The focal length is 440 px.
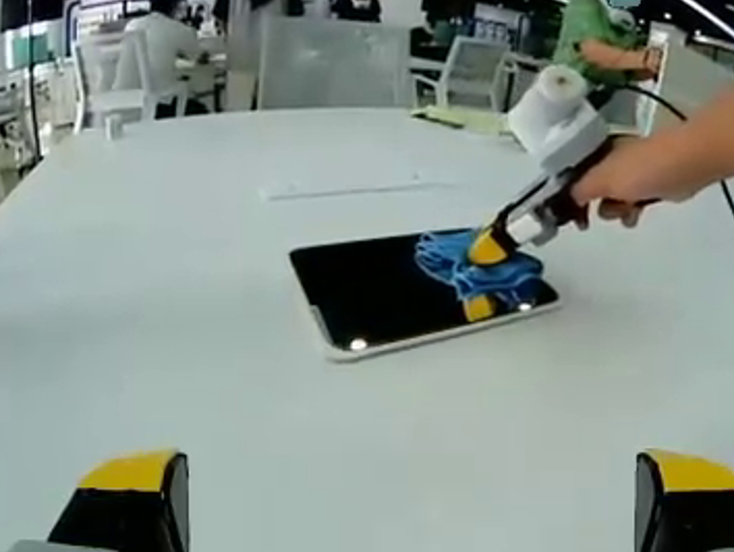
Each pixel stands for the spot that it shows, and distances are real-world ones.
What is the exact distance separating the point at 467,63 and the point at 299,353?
2678 mm

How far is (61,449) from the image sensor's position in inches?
8.82

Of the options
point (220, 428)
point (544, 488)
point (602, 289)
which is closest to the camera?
point (544, 488)

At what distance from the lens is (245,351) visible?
0.328m

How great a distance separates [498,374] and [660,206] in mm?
645

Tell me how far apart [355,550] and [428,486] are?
0.060 meters

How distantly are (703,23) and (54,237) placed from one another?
24.688ft

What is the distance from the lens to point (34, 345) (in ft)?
0.985

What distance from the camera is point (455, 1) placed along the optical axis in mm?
3726

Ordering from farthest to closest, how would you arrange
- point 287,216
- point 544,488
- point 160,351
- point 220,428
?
point 287,216 → point 160,351 → point 220,428 → point 544,488

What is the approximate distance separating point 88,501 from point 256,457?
0.588ft

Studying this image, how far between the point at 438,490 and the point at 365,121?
36.87 inches

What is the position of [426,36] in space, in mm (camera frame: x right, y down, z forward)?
(557, -2388, 3901)

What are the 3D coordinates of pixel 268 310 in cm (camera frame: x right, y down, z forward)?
(-8.5, 3.0, 37.5)

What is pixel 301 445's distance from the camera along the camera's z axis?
258 mm

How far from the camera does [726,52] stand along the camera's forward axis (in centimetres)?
408.9

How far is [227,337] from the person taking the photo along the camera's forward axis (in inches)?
13.40

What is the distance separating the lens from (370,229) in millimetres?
522

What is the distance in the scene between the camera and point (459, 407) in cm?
29.1

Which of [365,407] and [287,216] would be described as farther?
[287,216]

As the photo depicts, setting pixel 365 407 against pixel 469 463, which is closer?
pixel 469 463

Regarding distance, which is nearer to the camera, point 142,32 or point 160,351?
point 160,351

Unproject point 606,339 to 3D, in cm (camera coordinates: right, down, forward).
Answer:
(21.9, 6.0, 35.9)
